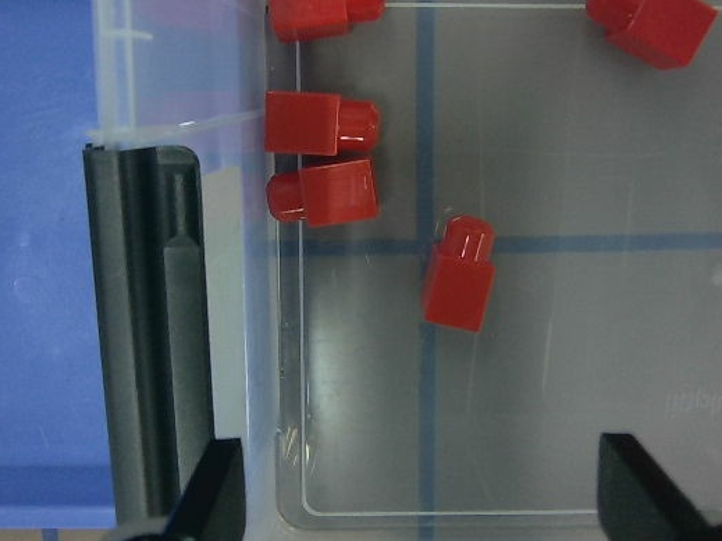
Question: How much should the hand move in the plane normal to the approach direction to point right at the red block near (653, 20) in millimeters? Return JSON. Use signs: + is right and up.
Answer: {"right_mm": 126, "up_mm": 140}

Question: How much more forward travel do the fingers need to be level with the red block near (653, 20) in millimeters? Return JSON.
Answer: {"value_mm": 175}

